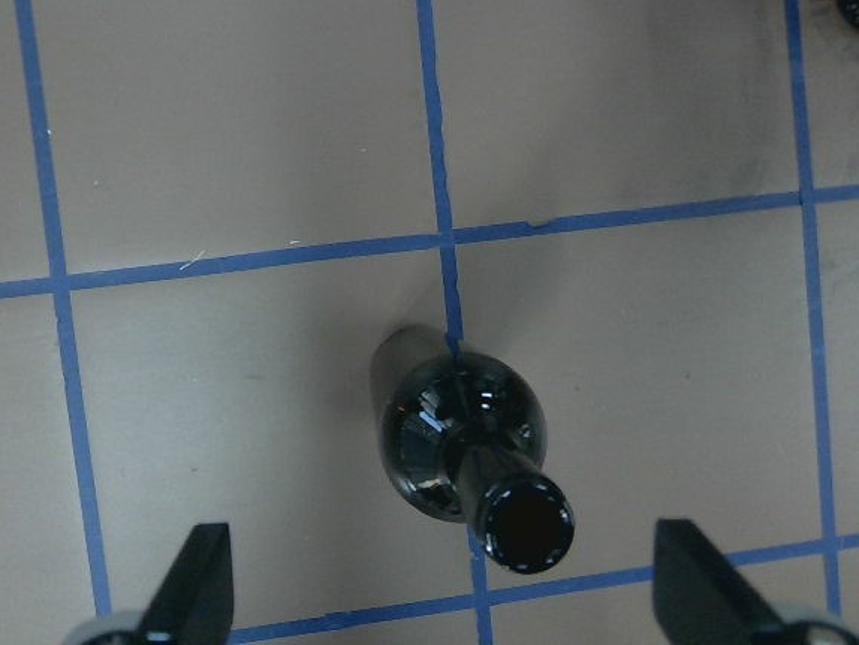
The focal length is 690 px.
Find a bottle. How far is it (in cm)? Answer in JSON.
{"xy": [461, 427], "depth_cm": 27.1}
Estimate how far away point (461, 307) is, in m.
0.449
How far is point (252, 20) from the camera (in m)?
0.429
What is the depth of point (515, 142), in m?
0.445
